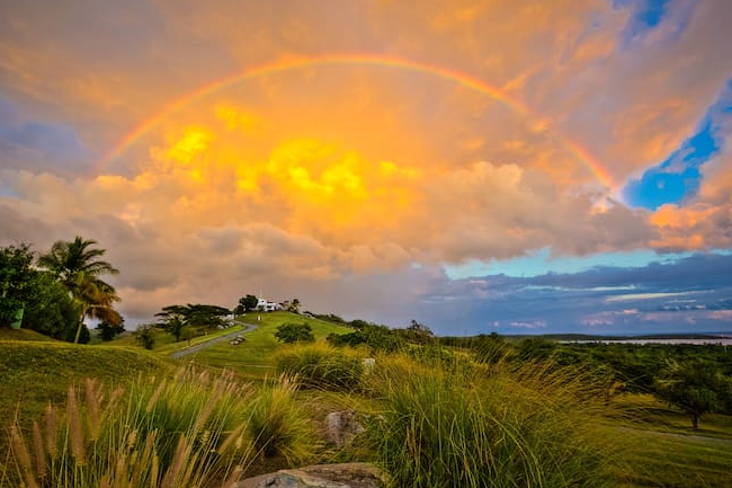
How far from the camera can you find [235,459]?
5942 millimetres

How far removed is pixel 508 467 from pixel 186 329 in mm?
64394

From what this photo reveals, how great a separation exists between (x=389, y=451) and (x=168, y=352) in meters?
41.4

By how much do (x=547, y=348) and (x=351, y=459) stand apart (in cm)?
421

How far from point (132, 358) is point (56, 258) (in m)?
36.7

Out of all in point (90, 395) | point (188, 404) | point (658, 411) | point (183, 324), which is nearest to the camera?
point (90, 395)

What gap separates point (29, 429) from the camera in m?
6.64

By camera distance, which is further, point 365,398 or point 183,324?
point 183,324

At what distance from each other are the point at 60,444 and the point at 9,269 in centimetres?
2667

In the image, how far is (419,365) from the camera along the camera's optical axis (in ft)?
18.2

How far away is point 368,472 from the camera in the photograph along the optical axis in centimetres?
410

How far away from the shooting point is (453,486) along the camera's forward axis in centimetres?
389

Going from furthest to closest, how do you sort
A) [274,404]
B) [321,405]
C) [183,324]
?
1. [183,324]
2. [321,405]
3. [274,404]

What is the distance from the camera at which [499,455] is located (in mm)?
3939

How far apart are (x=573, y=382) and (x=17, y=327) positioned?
1284 inches

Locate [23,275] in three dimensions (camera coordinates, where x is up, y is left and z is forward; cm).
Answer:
(-201, 2155, 2468)

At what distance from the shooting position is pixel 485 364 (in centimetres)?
513

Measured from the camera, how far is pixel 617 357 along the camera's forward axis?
1884cm

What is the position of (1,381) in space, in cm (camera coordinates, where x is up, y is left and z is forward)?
(-356, 942, 1017)

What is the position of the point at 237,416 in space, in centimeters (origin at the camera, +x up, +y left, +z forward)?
(-244, 183, 567)

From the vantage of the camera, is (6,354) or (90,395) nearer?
(90,395)

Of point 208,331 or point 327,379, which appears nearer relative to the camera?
point 327,379

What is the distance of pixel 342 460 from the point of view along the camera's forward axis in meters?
5.81
